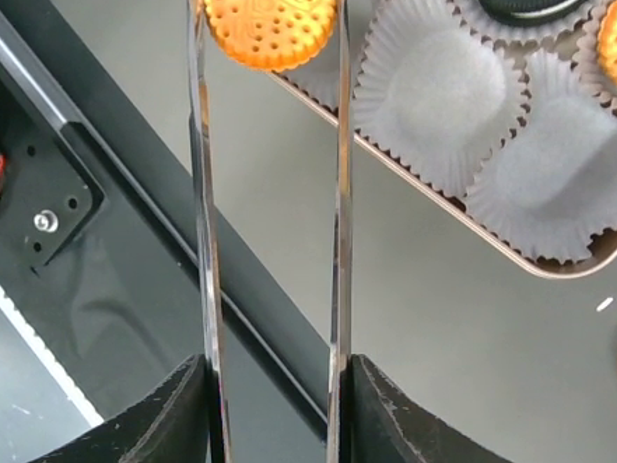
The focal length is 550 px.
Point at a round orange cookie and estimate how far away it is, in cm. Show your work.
Location: (272, 9)
Edge pixels: (206, 11), (336, 11)
Apparent span = 336 - 206 = 130 px
Physical span ≈ 4.7 cm
Depth = focal length * physical span / apparent span = 550 * 4.7 / 130 = 19.9 cm
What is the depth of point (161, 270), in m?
0.318
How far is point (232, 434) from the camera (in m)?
0.327
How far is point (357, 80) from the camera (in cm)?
22.8
